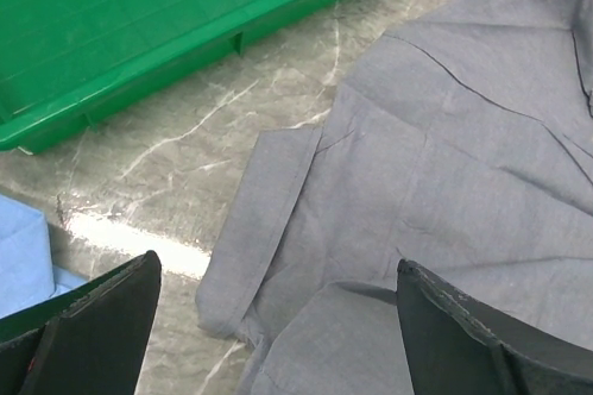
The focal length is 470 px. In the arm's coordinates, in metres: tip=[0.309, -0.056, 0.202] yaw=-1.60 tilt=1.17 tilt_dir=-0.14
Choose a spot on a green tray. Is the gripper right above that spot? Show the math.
Green tray: at (52, 25)
Spot straight below the gripper: (226, 305)
Offset right in the image ~ -0.138 m
Offset up in the image ~ 0.203 m
Image right, in the arm's axes = (cos(yaw), sin(yaw)) = (cos(-1.60), sin(-1.60)) = (-0.029, -1.000)
Image up, in the arm's axes = (-sin(yaw), cos(yaw)) = (1.000, -0.029)
Move = offset right * image right + offset up * image up = -0.138 * (-0.029, -1.000) + 0.203 * (1.000, -0.029) = (0.207, 0.132) m
Goal = tip + move = (0.309, -0.056) + (0.207, 0.132) = (0.516, 0.076) m
Length of the move = sqrt(0.207**2 + 0.132**2) = 0.246 m
Lined up (within 0.02 m)? 0.246 >= 0.02, so no
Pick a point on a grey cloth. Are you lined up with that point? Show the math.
Grey cloth: at (454, 158)
Spot straight below the gripper: (226, 305)
Offset right in the image ~ 0.184 m
Offset up in the image ~ 0.127 m
Image right, in the arm's axes = (cos(yaw), sin(yaw)) = (cos(-1.60), sin(-1.60)) = (-0.029, -1.000)
Image up, in the arm's axes = (-sin(yaw), cos(yaw)) = (1.000, -0.029)
Move = offset right * image right + offset up * image up = 0.184 * (-0.029, -1.000) + 0.127 * (1.000, -0.029) = (0.122, -0.188) m
Goal = tip + move = (0.309, -0.056) + (0.122, -0.188) = (0.431, -0.244) m
Length of the move = sqrt(0.122**2 + (-0.188)**2) = 0.224 m
Lined up (within 0.02 m)? 0.224 >= 0.02, so no
